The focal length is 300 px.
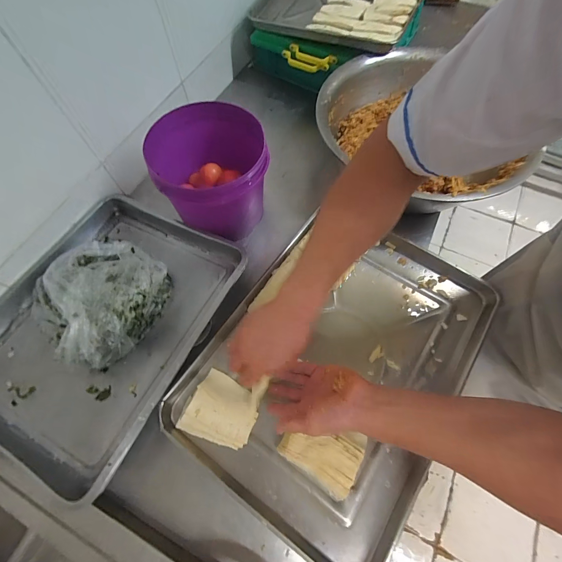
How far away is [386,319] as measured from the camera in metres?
0.608

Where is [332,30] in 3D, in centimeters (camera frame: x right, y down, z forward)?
(13.1, -63.9, 75.5)

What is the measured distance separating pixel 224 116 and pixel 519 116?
518 mm

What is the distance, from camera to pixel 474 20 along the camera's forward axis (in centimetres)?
104.0

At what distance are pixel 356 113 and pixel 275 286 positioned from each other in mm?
531

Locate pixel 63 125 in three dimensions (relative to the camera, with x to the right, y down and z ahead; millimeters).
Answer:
(-400, -286, 545)

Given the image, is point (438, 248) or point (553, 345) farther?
point (438, 248)

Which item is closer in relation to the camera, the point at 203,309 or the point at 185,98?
the point at 203,309

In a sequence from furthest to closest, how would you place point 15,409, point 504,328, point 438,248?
1. point 438,248
2. point 504,328
3. point 15,409

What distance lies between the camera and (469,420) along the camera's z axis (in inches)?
12.72

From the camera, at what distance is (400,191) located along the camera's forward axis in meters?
0.371

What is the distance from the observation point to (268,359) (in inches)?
15.14

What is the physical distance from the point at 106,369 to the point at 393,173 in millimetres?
563

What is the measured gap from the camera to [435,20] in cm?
103.9

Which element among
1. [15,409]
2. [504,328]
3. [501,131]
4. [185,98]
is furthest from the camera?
[185,98]

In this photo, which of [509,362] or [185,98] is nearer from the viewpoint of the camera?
[509,362]

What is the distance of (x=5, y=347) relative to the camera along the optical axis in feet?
1.800

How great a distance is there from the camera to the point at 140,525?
18.33 inches

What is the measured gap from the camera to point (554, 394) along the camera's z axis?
0.502 meters

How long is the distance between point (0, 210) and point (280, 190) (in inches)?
22.77

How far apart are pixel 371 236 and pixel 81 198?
2.021 feet

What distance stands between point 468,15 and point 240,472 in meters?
1.518

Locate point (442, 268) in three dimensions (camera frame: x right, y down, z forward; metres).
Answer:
(0.342, -0.027, 0.626)
